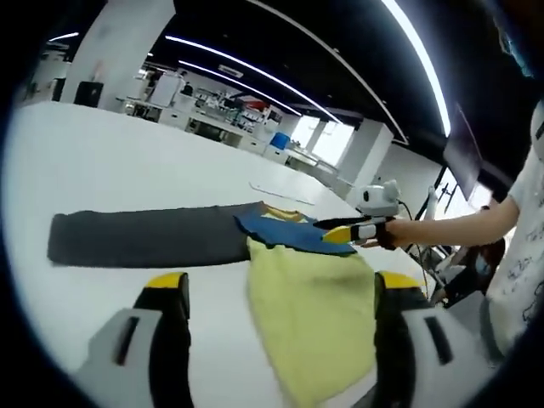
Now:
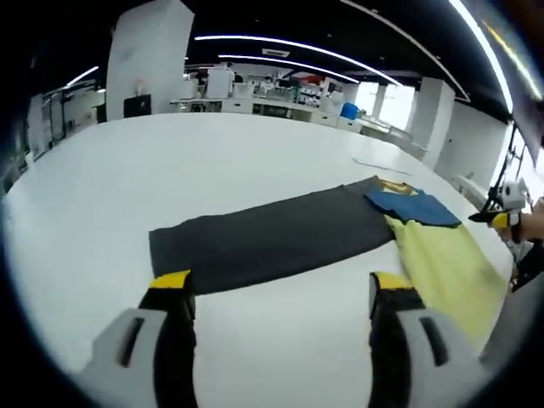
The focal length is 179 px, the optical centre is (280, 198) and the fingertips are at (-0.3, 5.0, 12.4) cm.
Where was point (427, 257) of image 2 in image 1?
[283, 281]
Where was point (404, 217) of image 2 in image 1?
[269, 241]
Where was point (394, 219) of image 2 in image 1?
[256, 242]
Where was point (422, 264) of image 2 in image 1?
[272, 286]
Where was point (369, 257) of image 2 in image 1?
[218, 270]
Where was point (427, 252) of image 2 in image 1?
[287, 276]
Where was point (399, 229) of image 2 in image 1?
[253, 250]
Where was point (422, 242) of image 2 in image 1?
[285, 266]
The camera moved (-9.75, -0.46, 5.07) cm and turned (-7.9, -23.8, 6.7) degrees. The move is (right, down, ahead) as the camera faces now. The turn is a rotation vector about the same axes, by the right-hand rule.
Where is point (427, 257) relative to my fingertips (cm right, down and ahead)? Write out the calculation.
In image 1: (283, 281)
Lens distortion: too large to triangulate
Depth by eye: about 18.9 cm
Right of the camera: about 22.0 cm
Down from the camera: about 9.0 cm
From the fingertips = (right, down, depth) - fingertips = (22.0, 9.0, 18.9) - (-0.3, 5.0, 12.4) = (22.3, 4.0, 6.5) cm
Would the fingertips close on that exact spot? no
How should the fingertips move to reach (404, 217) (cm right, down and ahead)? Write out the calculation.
In image 1: (269, 241)
Lens distortion: too large to triangulate
Depth by eye: about 26.5 cm
Right of the camera: about 22.3 cm
Down from the camera: about 3.4 cm
From the fingertips = (right, down, depth) - fingertips = (22.3, 3.4, 26.5) - (-0.3, 5.0, 12.4) = (22.6, -1.6, 14.1) cm
Would the fingertips close on that exact spot? no
